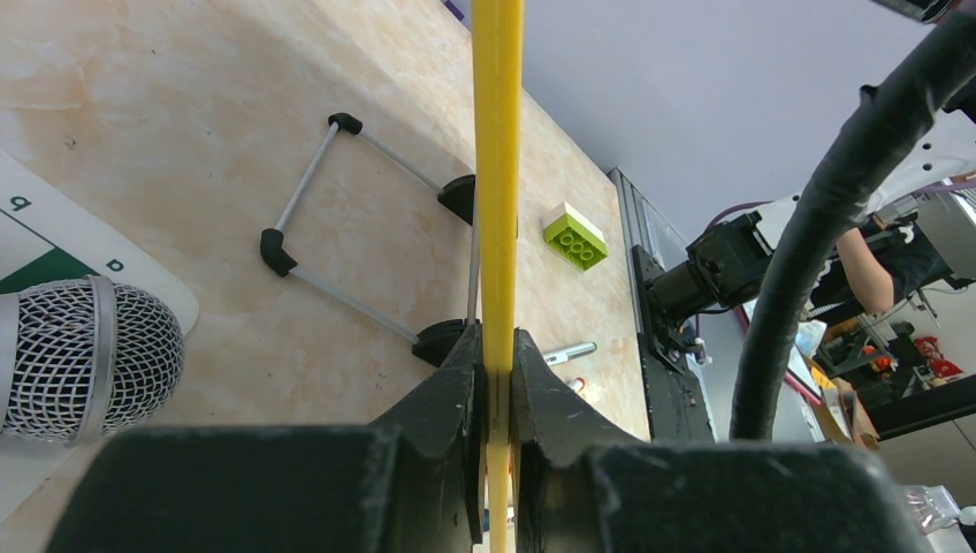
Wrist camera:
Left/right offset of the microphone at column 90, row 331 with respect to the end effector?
118 millimeters left.
